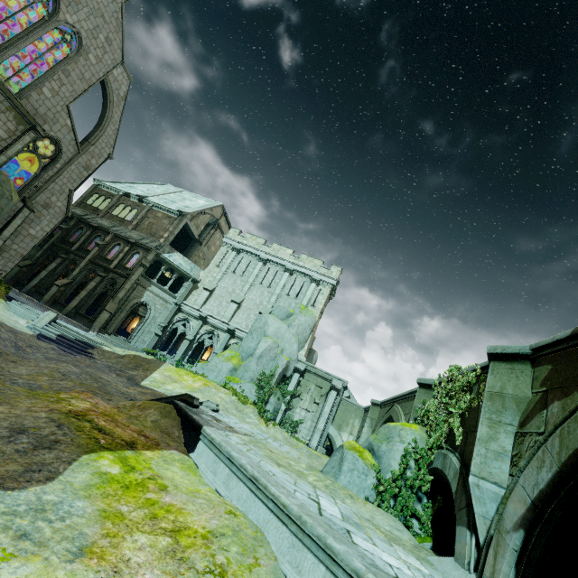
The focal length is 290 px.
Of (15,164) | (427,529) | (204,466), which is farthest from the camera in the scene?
(15,164)

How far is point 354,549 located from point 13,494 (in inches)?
192

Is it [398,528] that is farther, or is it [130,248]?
[130,248]

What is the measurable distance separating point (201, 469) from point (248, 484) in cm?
202

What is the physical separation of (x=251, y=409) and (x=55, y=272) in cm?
2354

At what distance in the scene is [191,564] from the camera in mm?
3916

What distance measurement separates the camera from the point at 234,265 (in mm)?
32094

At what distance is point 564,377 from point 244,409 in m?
17.8

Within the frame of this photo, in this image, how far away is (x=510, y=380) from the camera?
664cm

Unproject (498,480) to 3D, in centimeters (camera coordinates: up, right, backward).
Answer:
(-390, 429, -590)

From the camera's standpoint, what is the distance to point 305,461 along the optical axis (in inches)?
538

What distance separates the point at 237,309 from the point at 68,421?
898 inches

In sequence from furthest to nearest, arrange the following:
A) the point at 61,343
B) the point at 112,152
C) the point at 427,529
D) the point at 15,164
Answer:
the point at 112,152 → the point at 15,164 → the point at 61,343 → the point at 427,529

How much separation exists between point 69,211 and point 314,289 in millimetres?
23172

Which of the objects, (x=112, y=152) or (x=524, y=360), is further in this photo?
(x=112, y=152)

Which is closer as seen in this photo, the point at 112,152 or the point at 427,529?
the point at 427,529

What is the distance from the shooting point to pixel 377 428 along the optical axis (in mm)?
17438

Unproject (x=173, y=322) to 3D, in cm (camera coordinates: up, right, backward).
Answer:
(-342, -1164, -2920)

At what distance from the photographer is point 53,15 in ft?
63.5

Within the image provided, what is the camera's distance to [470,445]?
753 cm

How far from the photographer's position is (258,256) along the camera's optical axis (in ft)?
106

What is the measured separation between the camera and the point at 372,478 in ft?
30.5

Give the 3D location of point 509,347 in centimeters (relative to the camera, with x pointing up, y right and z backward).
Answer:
(-140, 530, -694)
